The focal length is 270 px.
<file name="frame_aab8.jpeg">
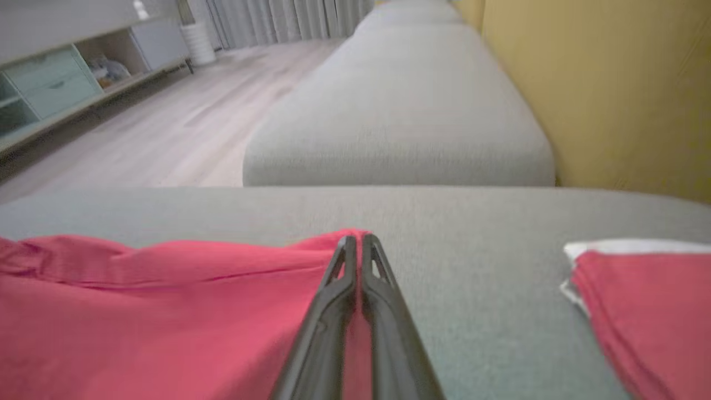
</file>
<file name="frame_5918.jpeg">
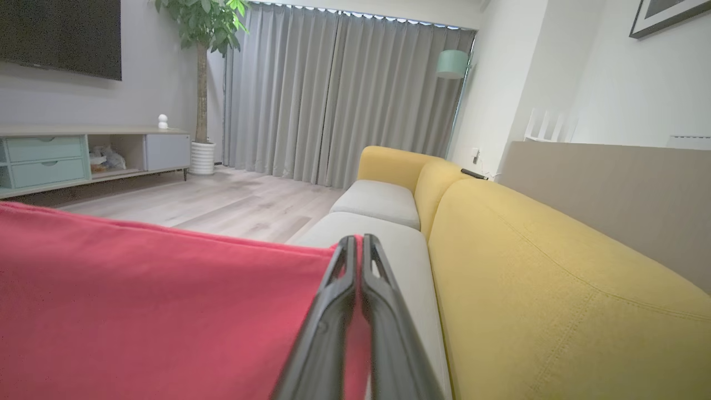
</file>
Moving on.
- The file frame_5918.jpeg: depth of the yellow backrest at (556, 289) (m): 0.410
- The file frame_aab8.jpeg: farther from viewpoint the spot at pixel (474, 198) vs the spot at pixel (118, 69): spot at pixel (118, 69)
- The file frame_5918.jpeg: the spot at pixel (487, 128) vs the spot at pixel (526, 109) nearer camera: spot at pixel (526, 109)
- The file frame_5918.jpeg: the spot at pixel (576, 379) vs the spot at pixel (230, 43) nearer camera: spot at pixel (576, 379)
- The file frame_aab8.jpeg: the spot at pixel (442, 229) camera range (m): 0.249
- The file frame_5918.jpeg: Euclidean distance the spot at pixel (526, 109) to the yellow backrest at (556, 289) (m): 1.333
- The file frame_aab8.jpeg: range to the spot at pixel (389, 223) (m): 0.261
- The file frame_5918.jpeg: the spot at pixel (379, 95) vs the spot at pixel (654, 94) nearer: spot at pixel (654, 94)
